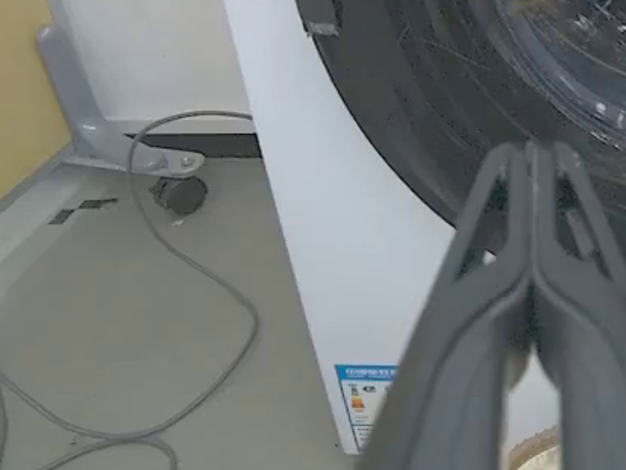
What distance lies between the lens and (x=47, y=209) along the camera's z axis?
1.192 m

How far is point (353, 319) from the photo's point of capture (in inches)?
23.08

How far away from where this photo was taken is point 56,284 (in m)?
1.076

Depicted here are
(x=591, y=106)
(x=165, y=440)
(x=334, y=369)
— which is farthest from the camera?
(x=165, y=440)

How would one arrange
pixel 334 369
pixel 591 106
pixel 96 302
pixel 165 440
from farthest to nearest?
pixel 96 302
pixel 165 440
pixel 334 369
pixel 591 106

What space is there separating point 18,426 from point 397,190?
55.8 cm

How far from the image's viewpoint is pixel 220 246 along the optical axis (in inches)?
41.77

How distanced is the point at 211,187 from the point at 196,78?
0.531 ft

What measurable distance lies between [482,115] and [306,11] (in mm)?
115

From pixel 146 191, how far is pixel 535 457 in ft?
2.723

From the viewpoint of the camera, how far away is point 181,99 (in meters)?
1.175

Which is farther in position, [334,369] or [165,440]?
[165,440]

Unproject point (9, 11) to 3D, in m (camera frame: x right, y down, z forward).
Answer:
(-0.376, -0.288, 1.056)

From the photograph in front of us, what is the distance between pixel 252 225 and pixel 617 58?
713mm

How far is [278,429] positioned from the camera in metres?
0.789

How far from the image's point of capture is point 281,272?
3.229 feet

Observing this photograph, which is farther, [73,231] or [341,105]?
[73,231]

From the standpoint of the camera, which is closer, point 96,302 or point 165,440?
point 165,440

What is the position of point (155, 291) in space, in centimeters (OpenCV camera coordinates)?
(-18.1, 6.5, 101.4)

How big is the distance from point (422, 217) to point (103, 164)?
792mm

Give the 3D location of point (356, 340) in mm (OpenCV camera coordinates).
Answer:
(34, 80, 601)

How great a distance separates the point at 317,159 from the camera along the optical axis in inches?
19.84

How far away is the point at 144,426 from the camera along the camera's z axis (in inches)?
33.19
